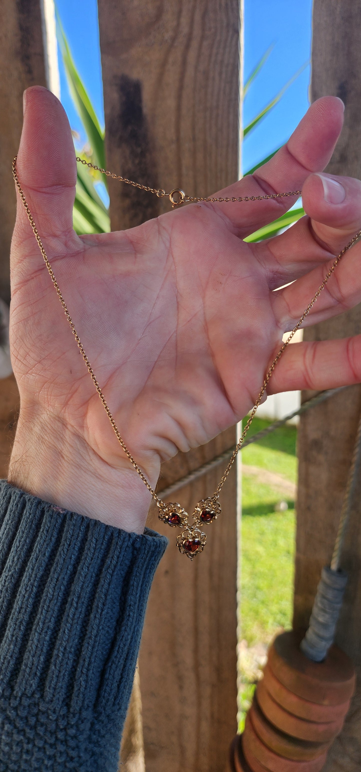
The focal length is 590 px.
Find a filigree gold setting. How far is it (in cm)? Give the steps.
Position in the image: (192, 530)
Opposite edges: (177, 546), (208, 496)
Size in the image = √((208 − 177)² + (546 − 496)²) = 59 px
Actual size ≈ 2.4 cm
Distance from the camera = focal length × actual size / size in the image = 590 × 2.4 / 59 = 24.0 cm
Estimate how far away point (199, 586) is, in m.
0.309
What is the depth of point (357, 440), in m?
0.272
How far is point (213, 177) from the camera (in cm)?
27.0
